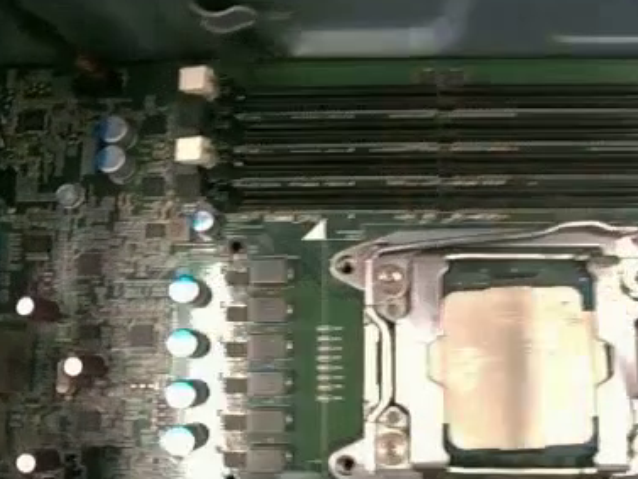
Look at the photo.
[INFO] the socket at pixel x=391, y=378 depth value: 183 mm
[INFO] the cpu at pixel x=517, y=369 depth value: 177 mm
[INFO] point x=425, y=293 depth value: 185 mm
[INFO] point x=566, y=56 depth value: 202 mm
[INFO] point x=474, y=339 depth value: 180 mm
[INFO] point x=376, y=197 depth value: 197 mm
